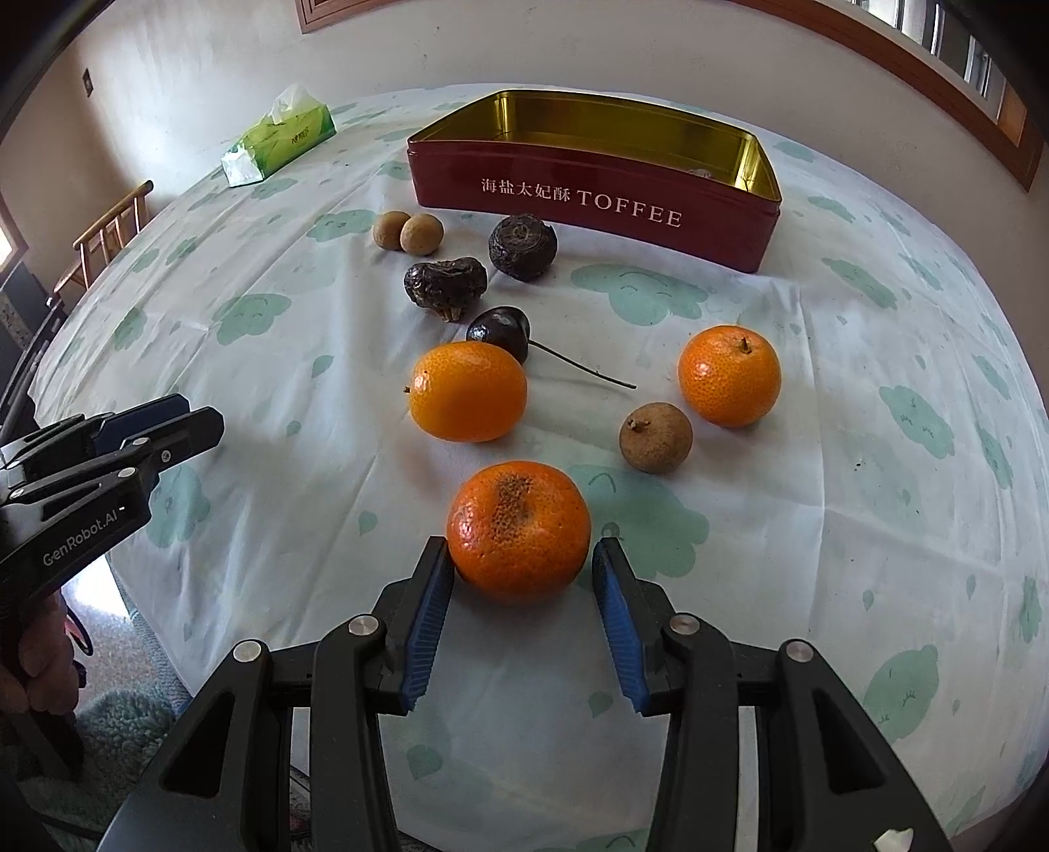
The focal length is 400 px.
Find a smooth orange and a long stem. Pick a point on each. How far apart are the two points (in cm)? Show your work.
Smooth orange: at (518, 519), depth ≈ 10.2 cm
Long stem: at (537, 347), depth ≈ 17.1 cm
Gap across the image ≈ 6.1 cm
Depth gap = 17.1 − 10.2 = 6.9 cm
Straight-line distance = √(gap across the image² + depth gap²) = √(6.1² + 6.9²) = 9.2 cm
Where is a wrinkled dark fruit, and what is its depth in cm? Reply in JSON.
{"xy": [522, 244], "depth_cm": 18.1}
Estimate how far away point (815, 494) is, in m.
0.132
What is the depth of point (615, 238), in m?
0.211
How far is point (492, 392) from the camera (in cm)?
12.9
